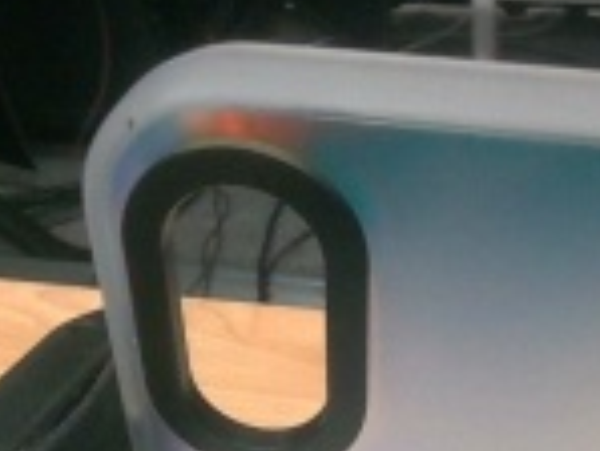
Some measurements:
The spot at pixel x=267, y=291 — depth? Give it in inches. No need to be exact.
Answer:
Approximately 58 inches
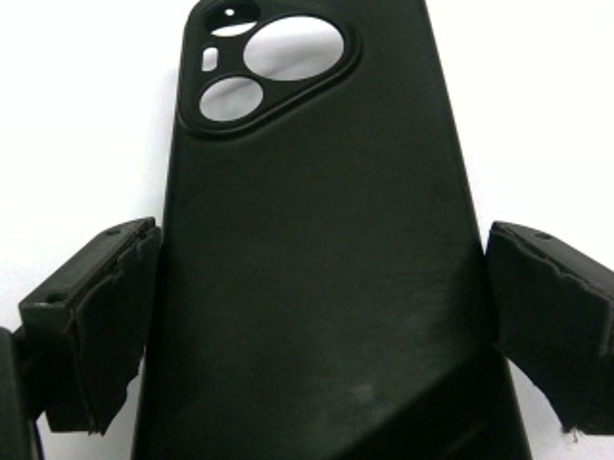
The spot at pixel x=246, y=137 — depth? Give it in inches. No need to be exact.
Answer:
Approximately 4 inches
